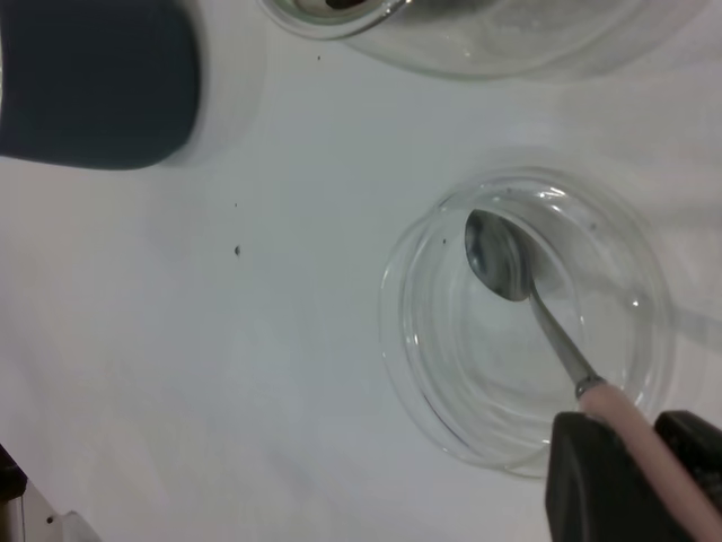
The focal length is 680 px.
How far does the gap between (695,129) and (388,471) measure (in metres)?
0.16

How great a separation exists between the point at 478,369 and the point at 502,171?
63 mm

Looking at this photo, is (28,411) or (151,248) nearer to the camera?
(151,248)

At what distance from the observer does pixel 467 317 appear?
0.22 metres

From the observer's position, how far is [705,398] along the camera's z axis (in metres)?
0.17

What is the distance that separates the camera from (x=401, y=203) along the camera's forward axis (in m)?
0.24

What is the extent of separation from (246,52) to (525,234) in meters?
0.16

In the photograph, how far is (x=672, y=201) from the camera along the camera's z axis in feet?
0.55

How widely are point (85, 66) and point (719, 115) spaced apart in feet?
0.79

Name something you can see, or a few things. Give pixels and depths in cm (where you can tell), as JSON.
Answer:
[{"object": "clear coffee cup", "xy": [485, 40]}, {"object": "cup lid", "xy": [451, 339], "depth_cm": 22.5}, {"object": "pink spoon", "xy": [502, 258], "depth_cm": 20.4}]

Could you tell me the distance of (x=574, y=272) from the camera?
18.9cm

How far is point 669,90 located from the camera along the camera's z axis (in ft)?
0.54

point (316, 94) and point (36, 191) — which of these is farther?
point (36, 191)

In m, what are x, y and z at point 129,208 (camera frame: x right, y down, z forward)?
(-0.134, -0.041, 0.410)

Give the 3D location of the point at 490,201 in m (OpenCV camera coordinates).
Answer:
(0.041, -0.023, 0.208)

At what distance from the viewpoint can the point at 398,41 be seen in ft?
0.76

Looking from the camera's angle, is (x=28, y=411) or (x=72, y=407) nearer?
(x=72, y=407)

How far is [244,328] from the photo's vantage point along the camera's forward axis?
326 millimetres
